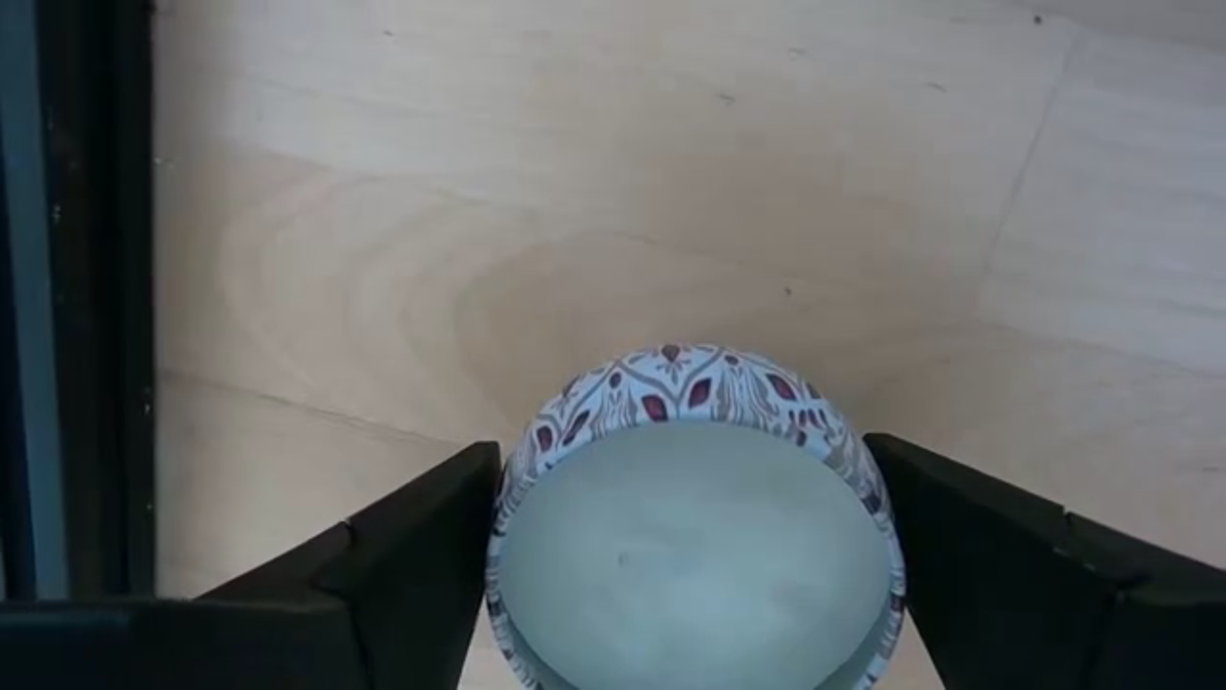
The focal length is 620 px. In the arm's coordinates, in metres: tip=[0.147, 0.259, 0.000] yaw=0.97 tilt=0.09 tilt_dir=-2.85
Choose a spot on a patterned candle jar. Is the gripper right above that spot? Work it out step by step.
Patterned candle jar: at (696, 568)
Where the gripper would land: (674, 459)
Error right in the picture ≈ 0.003 m
Error up in the picture ≈ -0.006 m
Picture right, in the arm's axes = (cos(yaw), sin(yaw)) = (cos(0.97), sin(0.97)) = (0.565, 0.825)
Picture up, in the arm's axes = (-sin(yaw), cos(yaw)) = (-0.825, 0.565)
Move = error right × picture right + error up × picture up = 0.003 × (0.565, 0.825) + (-0.006) × (-0.825, 0.565) = (0.007, -0.001) m
Goal = tip + move = (0.147, 0.259) + (0.007, -0.001) = (0.154, 0.258) m
Length of the move = √(0.007² + (-0.001)²) = 0.007 m
Lined up (within 0.02 m)? 0.007 < 0.02, so yes
